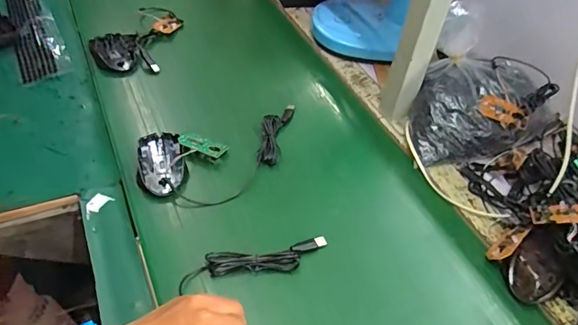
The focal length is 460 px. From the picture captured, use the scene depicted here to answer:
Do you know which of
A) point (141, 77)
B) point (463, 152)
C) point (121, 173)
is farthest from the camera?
point (141, 77)

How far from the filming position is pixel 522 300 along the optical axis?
0.531 m

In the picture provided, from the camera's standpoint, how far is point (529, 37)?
0.819 m

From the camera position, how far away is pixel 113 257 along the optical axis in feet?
1.776

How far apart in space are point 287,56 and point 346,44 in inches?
4.56

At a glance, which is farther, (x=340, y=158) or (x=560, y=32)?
(x=560, y=32)

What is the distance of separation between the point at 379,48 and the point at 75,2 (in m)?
0.650

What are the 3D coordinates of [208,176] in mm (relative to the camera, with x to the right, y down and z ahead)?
(-112, 20, 640)

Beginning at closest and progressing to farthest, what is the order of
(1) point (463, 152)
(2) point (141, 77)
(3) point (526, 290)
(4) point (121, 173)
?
(3) point (526, 290) → (4) point (121, 173) → (1) point (463, 152) → (2) point (141, 77)

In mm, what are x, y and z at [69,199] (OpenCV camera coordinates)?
(-275, 46, 574)

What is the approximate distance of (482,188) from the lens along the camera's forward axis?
65.3 cm

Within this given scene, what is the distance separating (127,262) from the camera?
0.544 m

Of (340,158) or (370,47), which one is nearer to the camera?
(340,158)

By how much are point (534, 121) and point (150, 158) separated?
58.2cm

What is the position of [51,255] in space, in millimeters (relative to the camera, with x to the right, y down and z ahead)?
(-341, 134, 659)

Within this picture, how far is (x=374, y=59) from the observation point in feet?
2.830

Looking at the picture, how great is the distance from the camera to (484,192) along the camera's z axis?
0.647m

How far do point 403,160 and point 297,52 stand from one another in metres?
0.334

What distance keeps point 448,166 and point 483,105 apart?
10.4cm

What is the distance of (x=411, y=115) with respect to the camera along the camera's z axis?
0.721 m

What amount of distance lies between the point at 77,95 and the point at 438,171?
1.850ft

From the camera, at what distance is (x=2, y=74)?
0.777 metres

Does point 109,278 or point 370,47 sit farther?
point 370,47
